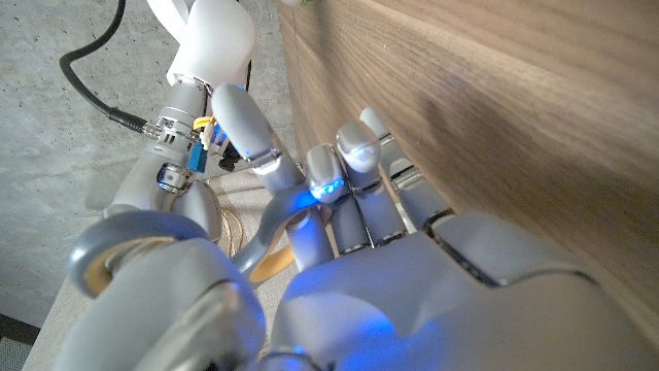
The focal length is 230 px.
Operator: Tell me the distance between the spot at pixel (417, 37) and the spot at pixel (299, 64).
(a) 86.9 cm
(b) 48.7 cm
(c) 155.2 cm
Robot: b
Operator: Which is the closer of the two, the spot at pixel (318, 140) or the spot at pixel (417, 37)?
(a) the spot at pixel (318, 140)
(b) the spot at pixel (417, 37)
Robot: b
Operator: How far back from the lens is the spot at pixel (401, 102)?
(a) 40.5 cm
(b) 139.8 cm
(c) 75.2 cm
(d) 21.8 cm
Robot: d
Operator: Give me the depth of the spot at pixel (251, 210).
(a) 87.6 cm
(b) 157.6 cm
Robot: a
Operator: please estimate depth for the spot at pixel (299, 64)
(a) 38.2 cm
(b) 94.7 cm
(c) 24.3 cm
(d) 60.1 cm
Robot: d
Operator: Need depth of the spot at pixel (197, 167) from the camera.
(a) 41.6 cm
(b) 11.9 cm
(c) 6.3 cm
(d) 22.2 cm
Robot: d
